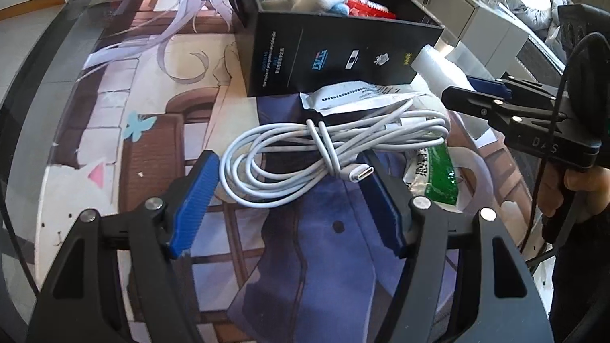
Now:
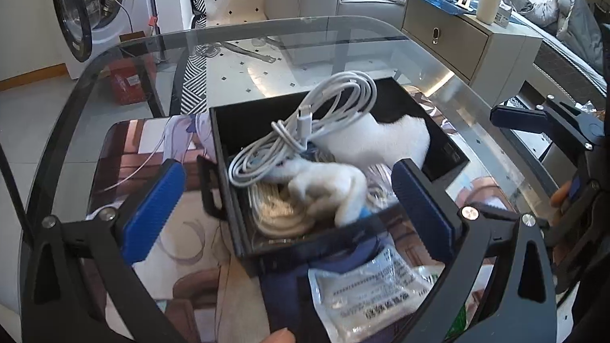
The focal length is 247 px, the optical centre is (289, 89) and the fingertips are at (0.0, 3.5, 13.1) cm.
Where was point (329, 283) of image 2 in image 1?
[318, 94]
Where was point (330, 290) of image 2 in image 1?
[319, 97]
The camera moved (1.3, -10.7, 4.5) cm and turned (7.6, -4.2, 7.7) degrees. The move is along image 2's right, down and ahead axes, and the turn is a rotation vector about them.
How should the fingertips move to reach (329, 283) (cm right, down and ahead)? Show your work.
In image 1: (318, 94)
Lens distortion: too large to triangulate
Depth ≈ 13.2 cm
Right of the camera ≈ 2.8 cm
Down from the camera ≈ 13.7 cm
From the fingertips = (right, down, depth) - fingertips = (2.8, 13.7, 13.2) - (0.0, 3.5, 13.1) = (2.8, 10.2, 0.1) cm
Would closing now pinch that exact spot? no
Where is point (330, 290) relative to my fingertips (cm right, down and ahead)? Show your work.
In image 1: (319, 97)
Lens distortion: too large to triangulate
Depth ≈ 12.7 cm
Right of the camera ≈ 2.9 cm
Down from the camera ≈ 13.9 cm
From the fingertips = (right, down, depth) - fingertips = (2.9, 13.9, 12.7) - (0.0, 3.5, 13.1) = (2.9, 10.4, -0.4) cm
Would closing now pinch that exact spot? no
